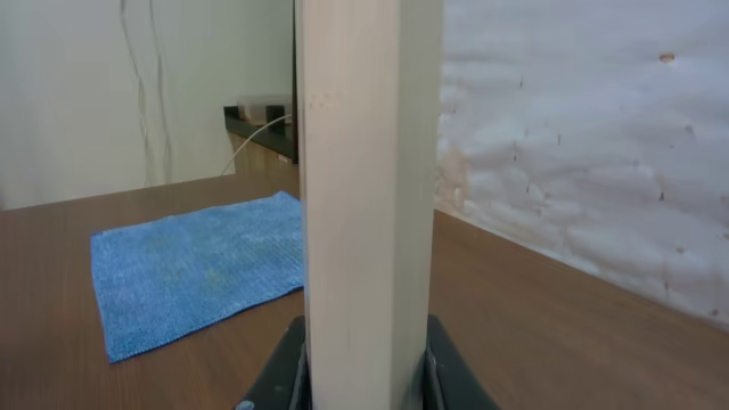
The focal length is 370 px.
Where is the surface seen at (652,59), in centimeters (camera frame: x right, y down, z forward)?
(29.3, -14.9, 37.4)

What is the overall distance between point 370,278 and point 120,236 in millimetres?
577

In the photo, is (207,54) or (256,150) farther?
(207,54)

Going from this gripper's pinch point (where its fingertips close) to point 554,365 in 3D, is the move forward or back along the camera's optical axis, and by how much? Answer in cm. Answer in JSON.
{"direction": "forward", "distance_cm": 21.6}

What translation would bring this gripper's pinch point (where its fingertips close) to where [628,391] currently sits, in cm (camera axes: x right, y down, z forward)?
(20.9, 11.5, 19.1)

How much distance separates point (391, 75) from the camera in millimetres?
62

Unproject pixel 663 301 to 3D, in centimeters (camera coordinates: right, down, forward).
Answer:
(32.1, 10.1, 39.4)

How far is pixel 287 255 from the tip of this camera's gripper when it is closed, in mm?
394

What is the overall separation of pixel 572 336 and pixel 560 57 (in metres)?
0.318

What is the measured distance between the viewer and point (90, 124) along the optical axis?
1.319 m

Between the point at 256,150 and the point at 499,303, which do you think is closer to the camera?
the point at 499,303

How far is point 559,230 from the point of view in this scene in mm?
474

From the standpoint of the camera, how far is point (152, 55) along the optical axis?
1.368m

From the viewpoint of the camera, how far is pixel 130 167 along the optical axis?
143.3cm

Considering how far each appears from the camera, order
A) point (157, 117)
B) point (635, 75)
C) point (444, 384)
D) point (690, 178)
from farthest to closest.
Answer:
point (157, 117) > point (635, 75) > point (690, 178) > point (444, 384)

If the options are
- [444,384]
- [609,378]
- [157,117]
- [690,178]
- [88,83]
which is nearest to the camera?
[444,384]

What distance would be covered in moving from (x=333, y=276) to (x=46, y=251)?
0.591m

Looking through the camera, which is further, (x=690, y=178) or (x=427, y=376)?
(x=690, y=178)

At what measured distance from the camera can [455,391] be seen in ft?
0.222

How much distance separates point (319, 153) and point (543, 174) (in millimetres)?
482

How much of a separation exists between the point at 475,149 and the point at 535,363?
32.9 centimetres

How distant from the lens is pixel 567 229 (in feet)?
1.529

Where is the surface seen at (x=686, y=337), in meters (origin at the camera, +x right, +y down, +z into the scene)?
(0.303, 0.123, 0.346)

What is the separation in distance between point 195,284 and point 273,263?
0.091m

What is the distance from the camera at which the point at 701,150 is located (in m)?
0.353

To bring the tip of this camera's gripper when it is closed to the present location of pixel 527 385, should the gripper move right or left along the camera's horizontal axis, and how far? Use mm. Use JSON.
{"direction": "right", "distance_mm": 132}

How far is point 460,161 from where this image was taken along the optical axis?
587mm
